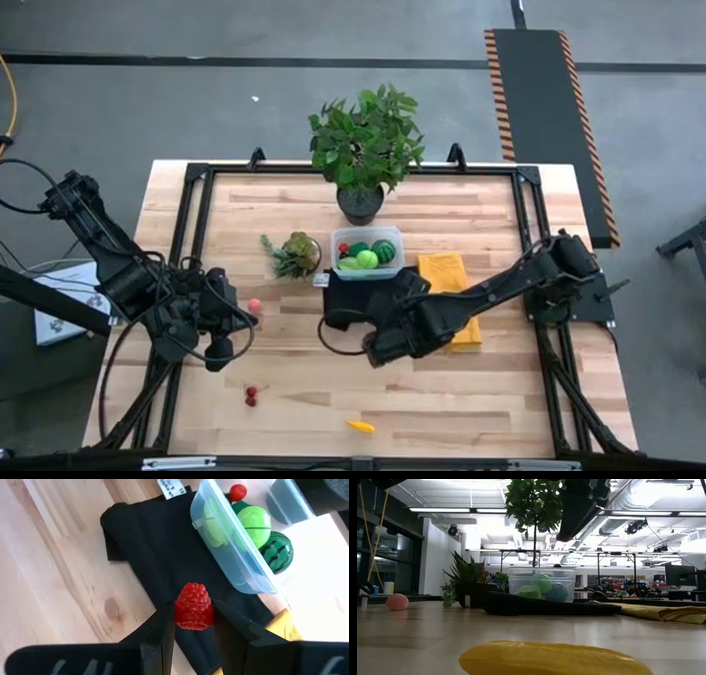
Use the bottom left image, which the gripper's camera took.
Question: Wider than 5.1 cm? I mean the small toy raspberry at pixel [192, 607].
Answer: No.

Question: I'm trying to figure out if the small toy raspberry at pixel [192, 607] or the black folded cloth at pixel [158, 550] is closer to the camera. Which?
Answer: small toy raspberry

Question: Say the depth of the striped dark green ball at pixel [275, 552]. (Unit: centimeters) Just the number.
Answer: 22.3

